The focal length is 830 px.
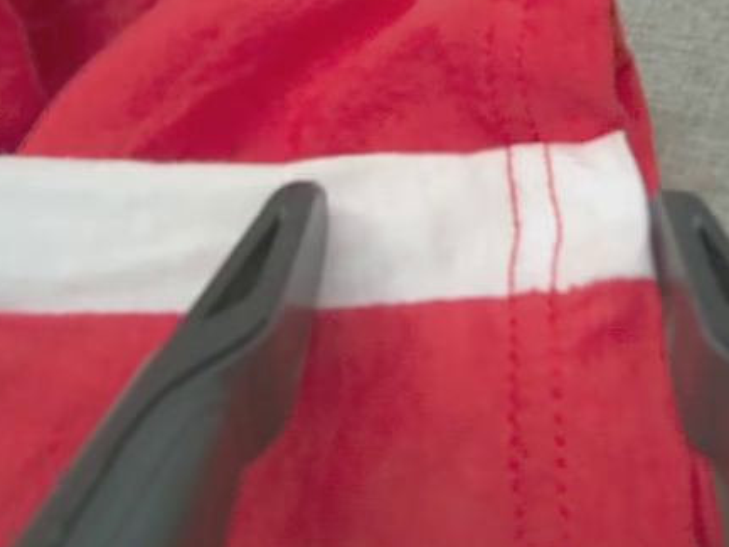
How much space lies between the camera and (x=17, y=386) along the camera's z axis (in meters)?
0.108

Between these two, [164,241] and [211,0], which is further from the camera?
[211,0]

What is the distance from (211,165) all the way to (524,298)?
4.9 cm

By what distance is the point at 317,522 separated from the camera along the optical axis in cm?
9.8

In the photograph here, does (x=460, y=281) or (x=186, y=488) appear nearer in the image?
(x=186, y=488)

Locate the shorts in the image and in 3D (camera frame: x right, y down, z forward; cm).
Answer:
(500, 241), at (1.7, -0.4, 10.2)

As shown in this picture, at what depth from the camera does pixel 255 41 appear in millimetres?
128

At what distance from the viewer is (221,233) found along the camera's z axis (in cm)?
11.0

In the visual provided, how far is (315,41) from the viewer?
12.8cm

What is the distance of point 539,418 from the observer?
3.57 inches

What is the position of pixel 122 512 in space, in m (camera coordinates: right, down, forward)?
(-0.019, 0.019, 0.071)

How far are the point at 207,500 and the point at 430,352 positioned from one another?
32mm

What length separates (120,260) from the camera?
0.360 ft

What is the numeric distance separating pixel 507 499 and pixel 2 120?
8.9 cm

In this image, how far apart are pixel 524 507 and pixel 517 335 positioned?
0.019 meters

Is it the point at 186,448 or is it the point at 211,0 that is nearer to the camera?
the point at 186,448

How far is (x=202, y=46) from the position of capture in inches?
5.05

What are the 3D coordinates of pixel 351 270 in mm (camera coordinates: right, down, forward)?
(-2, -1, 106)
